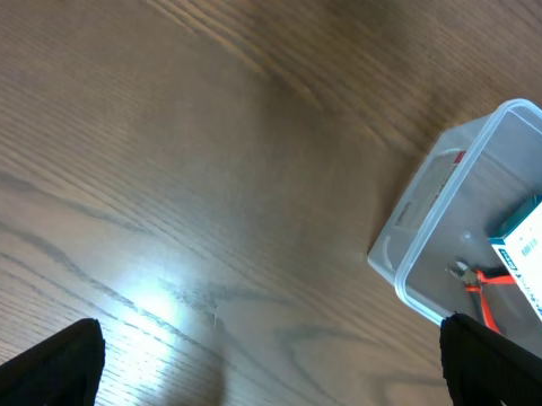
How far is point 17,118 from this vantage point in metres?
0.324

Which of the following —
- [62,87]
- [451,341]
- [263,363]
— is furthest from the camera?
[263,363]

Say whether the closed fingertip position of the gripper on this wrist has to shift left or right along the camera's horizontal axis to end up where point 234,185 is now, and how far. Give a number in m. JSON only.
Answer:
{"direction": "left", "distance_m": 0.037}

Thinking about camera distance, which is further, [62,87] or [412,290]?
[412,290]

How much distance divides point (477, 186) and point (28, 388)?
406 mm

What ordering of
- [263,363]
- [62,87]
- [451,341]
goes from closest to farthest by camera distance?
[451,341] < [62,87] < [263,363]

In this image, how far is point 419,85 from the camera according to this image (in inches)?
14.27

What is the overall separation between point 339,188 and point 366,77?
0.113 m

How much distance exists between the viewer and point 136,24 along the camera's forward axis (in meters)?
0.330

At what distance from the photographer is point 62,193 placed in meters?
0.332

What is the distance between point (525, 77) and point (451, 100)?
0.296 ft

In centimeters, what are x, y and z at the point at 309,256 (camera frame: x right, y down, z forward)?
(3.9, 5.3, 36.0)

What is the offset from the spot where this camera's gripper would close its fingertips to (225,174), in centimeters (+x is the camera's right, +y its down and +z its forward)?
(-4.5, -6.1, 25.1)

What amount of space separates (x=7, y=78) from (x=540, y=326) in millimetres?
587

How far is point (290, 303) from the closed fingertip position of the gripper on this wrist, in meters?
0.274

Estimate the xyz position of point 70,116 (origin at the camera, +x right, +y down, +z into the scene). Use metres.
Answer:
(-0.177, -0.076, 0.329)

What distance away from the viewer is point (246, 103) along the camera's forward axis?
0.345 m

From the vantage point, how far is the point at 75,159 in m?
0.331

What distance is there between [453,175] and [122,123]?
283mm

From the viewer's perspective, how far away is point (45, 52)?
32.4 centimetres

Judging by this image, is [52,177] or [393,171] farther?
[393,171]

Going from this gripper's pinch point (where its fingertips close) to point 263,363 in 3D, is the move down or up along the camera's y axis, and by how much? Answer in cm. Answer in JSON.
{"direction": "down", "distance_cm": 12.5}

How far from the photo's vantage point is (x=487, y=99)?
0.371m

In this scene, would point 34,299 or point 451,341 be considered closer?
point 451,341

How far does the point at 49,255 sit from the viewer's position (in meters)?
0.334

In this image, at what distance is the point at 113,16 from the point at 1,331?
0.978 feet

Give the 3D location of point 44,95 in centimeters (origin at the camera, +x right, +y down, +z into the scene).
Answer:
(-19.7, -9.4, 32.6)
